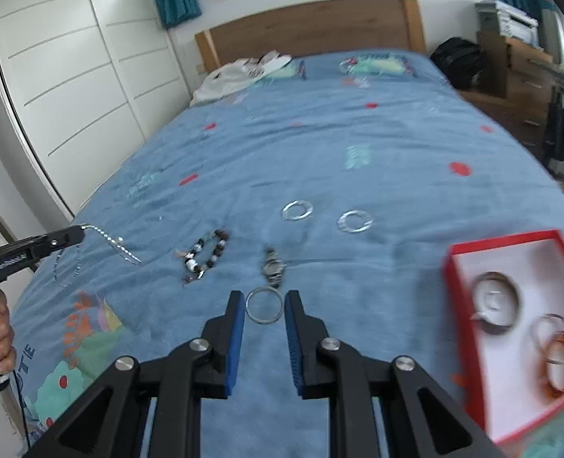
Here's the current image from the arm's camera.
At what distance from the camera does the spot at pixel column 218, row 247 appear (m)? Roughly is fine. Leave out the unit.
0.33
What's the distance to the spot at pixel column 408, row 189 from the camera position (m)? Roughly is fine. Leave out the unit.
0.34
Which is further off, the spot at pixel column 412, row 68 or the spot at pixel column 255, row 306?
spot at pixel column 412, row 68
What's the camera's distance to the spot at pixel column 198, row 310 (m)? Roughly is fine. Leave out the unit.
0.27
Guess how far the spot at pixel column 75, row 316 is from the lens. Answer in m. Roughly is fine. Leave out the unit.
0.30
So how far away from us is the spot at pixel column 413, row 204 in this picture (m)? Roughly is fine. Leave out the unit.
0.32
Determine the distance from the spot at pixel column 412, row 68 to the spot at pixel column 255, row 306. Answer in m. Roughly is fine. Leave out the unit.
1.28
